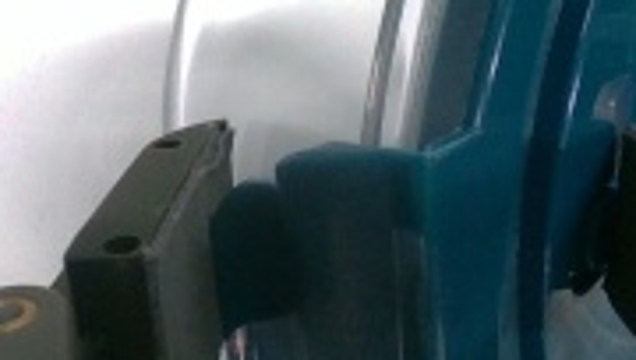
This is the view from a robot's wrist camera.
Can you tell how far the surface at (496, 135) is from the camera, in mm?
around 88 millimetres

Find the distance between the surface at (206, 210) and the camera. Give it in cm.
around 9.7 centimetres

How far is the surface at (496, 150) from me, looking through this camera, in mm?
around 88 millimetres

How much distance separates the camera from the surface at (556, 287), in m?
around 0.104 metres

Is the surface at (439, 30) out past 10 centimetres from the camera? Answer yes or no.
no

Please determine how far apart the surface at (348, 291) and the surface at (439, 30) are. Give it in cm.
around 3.2 centimetres

